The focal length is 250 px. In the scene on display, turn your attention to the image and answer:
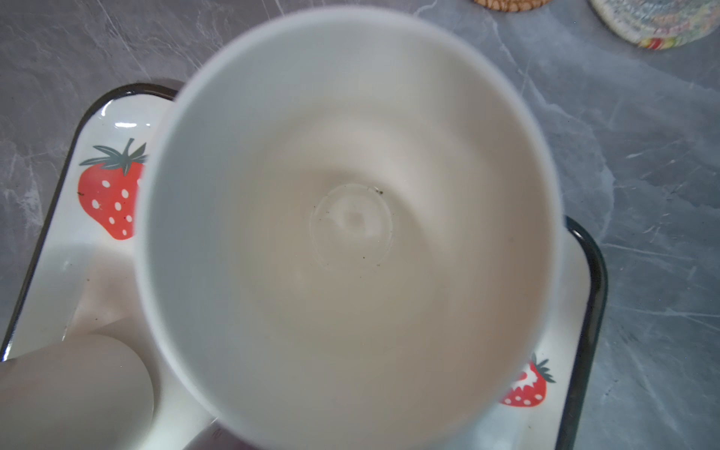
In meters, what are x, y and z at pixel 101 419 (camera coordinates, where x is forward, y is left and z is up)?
(0.134, 0.132, -0.100)

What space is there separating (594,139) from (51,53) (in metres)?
0.403

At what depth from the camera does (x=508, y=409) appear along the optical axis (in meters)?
0.168

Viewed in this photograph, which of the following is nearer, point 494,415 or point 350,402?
point 350,402

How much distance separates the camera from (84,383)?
0.134 m

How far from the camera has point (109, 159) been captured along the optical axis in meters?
0.174

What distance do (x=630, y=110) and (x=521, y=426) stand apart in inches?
8.75

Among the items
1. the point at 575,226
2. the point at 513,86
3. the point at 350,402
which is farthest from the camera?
the point at 513,86

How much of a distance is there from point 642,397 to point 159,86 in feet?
1.245

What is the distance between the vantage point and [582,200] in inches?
7.09

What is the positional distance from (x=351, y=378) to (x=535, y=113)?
0.208 meters

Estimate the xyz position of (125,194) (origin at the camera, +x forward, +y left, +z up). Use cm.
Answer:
(17.6, 15.8, 1.5)

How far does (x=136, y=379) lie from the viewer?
157 millimetres

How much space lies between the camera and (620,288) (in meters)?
0.177

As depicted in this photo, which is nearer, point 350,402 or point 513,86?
point 350,402

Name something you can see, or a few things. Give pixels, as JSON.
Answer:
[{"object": "white cup", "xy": [351, 218]}]

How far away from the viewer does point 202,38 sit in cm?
18.8

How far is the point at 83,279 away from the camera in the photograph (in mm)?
173
